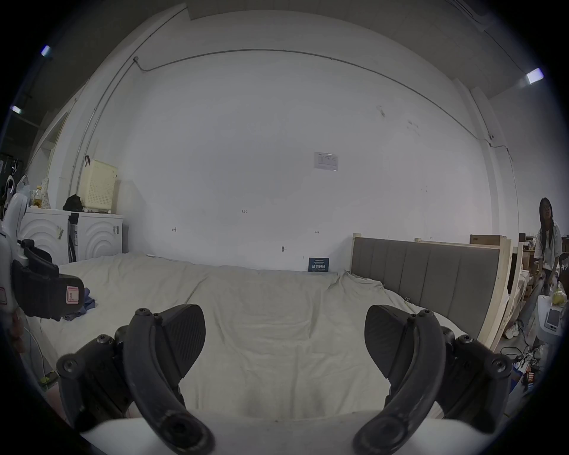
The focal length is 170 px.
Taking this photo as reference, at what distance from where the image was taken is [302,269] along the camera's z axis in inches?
53.65

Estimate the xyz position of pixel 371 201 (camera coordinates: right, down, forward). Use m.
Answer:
(0.814, -0.244, 1.425)

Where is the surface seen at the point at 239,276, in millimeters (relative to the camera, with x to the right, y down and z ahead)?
(-286, 307, 1010)

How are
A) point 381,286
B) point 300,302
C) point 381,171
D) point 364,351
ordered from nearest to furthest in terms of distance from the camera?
point 364,351 → point 300,302 → point 381,286 → point 381,171

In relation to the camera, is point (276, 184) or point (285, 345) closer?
point (285, 345)

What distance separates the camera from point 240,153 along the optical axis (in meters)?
1.338

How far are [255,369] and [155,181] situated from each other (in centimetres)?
171.2

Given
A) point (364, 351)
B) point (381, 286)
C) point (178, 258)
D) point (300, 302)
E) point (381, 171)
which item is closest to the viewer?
point (364, 351)

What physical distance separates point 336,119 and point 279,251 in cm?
139.8

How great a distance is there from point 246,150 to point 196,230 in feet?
2.671

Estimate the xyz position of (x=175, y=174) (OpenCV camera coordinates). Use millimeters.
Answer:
(-999, -494, 1290)

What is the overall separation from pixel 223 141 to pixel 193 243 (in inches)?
37.08

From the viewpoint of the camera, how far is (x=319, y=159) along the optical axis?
1391 millimetres

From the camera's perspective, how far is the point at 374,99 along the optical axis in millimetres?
1457

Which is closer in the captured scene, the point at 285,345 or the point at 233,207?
the point at 285,345

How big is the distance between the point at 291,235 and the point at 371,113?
164.6 cm

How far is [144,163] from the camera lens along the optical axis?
1260 millimetres

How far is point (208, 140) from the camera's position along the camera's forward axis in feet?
4.316

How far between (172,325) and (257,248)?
1294mm

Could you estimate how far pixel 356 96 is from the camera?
143.8 cm

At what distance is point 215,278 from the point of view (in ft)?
2.988

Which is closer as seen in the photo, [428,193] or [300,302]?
[300,302]

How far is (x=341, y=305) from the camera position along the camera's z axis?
2.131 ft
